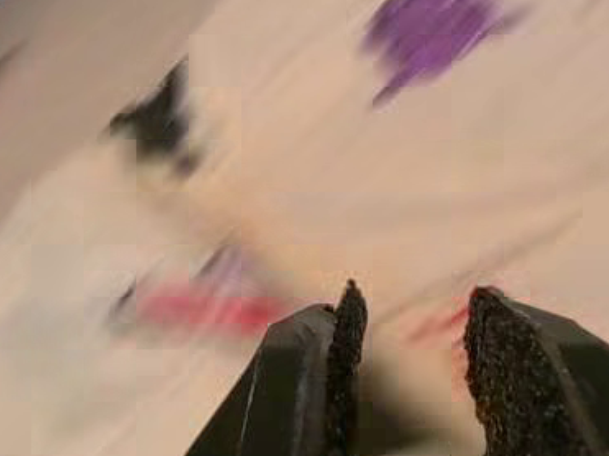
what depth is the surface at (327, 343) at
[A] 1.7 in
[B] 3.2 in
B
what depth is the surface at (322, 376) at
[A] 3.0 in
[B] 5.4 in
A
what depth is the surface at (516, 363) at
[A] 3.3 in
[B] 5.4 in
A
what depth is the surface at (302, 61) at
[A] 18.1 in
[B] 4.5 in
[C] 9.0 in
A
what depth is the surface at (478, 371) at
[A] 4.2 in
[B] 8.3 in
A
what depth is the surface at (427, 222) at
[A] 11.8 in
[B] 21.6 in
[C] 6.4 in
A
